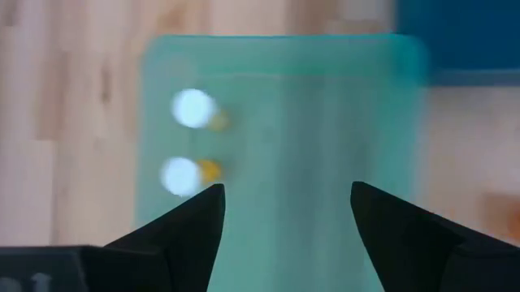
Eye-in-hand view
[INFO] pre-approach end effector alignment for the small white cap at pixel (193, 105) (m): left: 0.06 / up: 0.02
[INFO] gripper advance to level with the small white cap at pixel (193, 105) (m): 0.08
